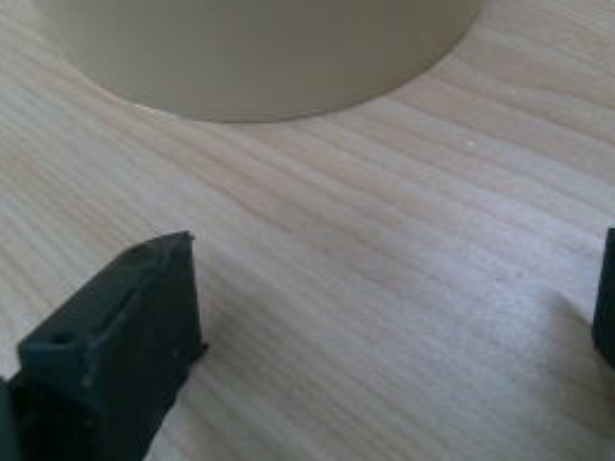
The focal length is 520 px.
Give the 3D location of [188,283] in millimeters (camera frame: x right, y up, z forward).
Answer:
(-19, -9, 86)

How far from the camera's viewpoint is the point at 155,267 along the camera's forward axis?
0.075m

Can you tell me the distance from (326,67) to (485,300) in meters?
0.062

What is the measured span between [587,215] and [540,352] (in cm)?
3.5

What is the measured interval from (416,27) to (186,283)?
0.079 metres

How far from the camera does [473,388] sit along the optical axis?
0.311 feet

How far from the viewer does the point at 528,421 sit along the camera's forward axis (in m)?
0.091

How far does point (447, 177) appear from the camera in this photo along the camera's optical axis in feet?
0.385

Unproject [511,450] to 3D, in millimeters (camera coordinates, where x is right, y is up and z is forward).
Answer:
(36, -39, 89)

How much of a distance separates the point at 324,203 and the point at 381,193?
0.013 metres

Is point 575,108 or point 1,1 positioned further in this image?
point 1,1

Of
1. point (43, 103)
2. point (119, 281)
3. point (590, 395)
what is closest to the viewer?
point (119, 281)

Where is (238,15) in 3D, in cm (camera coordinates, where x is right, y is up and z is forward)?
(-1.3, 4.2, 10.2)

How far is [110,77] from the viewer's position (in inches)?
5.14

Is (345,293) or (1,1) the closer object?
(345,293)

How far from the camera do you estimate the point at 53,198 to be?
12.3 centimetres

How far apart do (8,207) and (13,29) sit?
61 millimetres

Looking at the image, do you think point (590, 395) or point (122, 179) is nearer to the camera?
point (590, 395)

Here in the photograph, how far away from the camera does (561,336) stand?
3.85 inches

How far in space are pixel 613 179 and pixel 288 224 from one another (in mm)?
76

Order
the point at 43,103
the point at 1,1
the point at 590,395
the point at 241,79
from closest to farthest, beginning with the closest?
1. the point at 590,395
2. the point at 241,79
3. the point at 43,103
4. the point at 1,1

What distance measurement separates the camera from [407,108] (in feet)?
0.419

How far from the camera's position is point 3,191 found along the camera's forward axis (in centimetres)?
12.5
